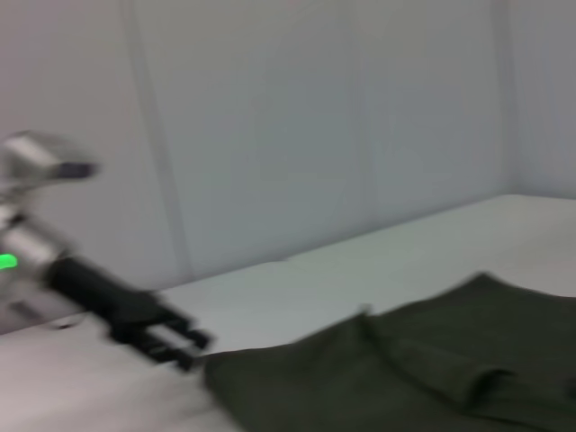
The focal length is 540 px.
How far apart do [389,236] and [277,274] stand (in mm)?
243

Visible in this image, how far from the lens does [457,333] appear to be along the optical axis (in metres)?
0.573

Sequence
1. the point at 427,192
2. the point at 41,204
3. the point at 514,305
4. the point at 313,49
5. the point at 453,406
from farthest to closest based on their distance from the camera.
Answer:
the point at 427,192, the point at 313,49, the point at 41,204, the point at 514,305, the point at 453,406

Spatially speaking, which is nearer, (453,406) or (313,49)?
(453,406)

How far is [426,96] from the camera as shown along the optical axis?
1016 millimetres

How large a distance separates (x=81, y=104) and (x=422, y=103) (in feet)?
1.953

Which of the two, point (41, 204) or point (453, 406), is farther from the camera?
point (41, 204)

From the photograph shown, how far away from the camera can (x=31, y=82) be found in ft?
2.306

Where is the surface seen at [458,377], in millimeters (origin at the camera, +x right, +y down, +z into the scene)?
(136, 132, 453)

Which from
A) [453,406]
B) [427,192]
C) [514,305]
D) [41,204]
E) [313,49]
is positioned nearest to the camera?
[453,406]

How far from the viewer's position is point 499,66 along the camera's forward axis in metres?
1.082

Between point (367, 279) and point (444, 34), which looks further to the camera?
point (444, 34)

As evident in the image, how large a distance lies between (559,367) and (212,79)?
591 mm

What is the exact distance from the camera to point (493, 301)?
2.109 ft

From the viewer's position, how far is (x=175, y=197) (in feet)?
2.716

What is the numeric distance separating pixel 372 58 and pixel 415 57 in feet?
0.312

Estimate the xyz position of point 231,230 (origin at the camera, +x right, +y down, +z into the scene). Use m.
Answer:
(-0.100, 0.021, 0.883)

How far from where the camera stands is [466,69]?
1051mm

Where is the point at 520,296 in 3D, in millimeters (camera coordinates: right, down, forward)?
(268, 93, 648)

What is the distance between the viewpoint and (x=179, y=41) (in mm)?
783

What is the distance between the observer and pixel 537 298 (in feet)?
2.086

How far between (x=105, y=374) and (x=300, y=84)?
533mm

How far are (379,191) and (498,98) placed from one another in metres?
0.328
